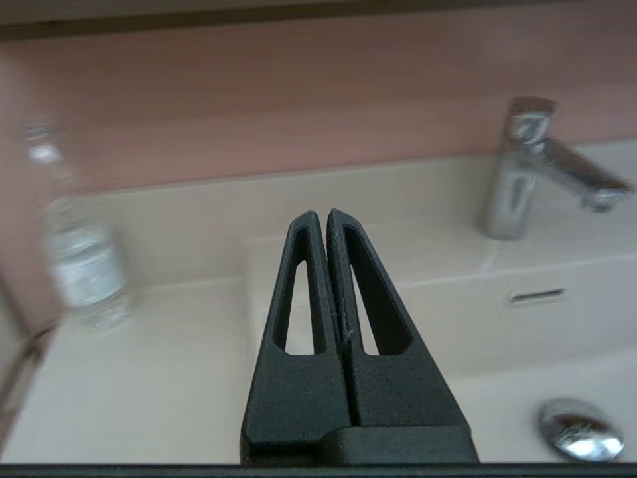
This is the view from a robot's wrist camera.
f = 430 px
**What is the distance between the camera and the spot at <56, 386>?
a: 60 cm
b: 135 cm
c: 40 cm
d: 90 cm**
c

**What is the distance between the camera and the spot at <318, 119>?
a: 90 cm
b: 25 cm
c: 48 cm**
c

**What is the distance between the camera and the spot at <221, 293>?
a: 53 cm
b: 10 cm
c: 30 cm
d: 17 cm**
a

**What is the distance between the camera and the spot at <101, 133>?
a: 45 cm
b: 24 cm
c: 155 cm
d: 83 cm**
a

**What is the distance between the camera and the spot at <367, 61>?
a: 117 cm
b: 188 cm
c: 46 cm
d: 73 cm**
c

**What is the distance between the camera and the spot at <595, 388>?
a: 48 cm
b: 80 cm**
a

**Can you tell how far the spot at <52, 161> is from the camera?
a: 9 cm
b: 18 cm
c: 38 cm**
c

**Find the real distance, not the image one, between the spot at <221, 293> and the spot at <318, 119>.
a: 24 cm
b: 12 cm**
a

